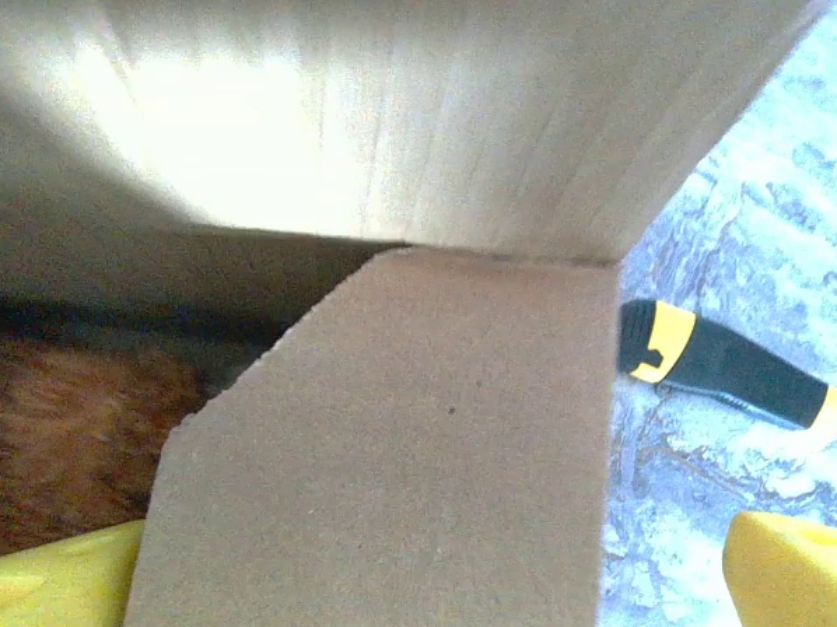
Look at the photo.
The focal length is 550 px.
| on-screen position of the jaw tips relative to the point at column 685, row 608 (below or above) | above |
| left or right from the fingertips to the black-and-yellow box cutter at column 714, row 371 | right |
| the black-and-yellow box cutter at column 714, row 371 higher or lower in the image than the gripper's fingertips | higher |
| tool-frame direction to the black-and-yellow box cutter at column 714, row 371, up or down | down |
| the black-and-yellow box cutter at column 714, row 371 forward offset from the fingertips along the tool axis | 16.2 centimetres |
